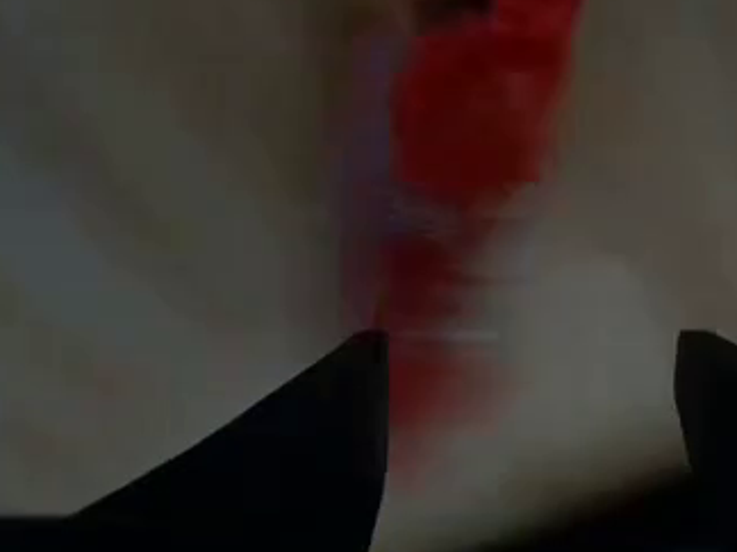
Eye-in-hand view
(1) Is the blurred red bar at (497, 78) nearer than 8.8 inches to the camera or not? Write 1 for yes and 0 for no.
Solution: 1
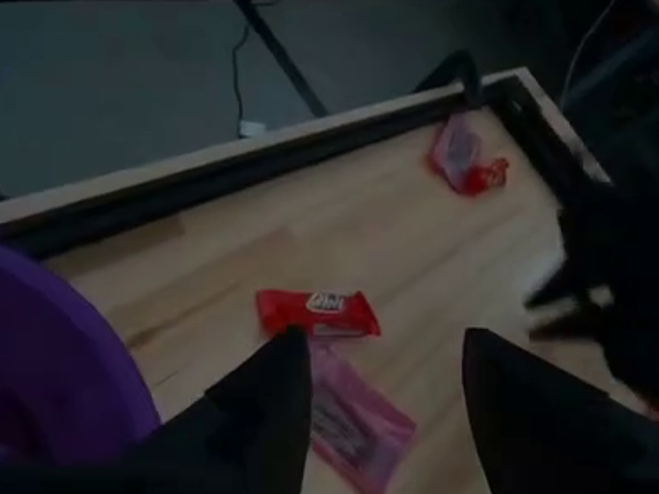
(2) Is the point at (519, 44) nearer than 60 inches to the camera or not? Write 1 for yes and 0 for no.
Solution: 0
